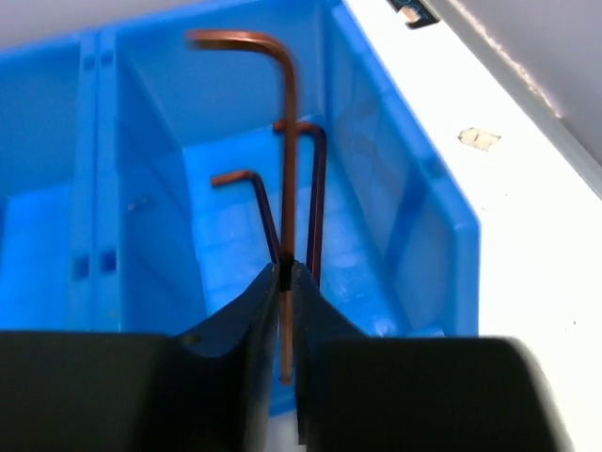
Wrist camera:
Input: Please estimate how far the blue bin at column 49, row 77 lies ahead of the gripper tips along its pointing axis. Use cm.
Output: 14.6 cm
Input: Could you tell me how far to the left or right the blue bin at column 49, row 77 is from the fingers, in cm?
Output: 15.9 cm to the left
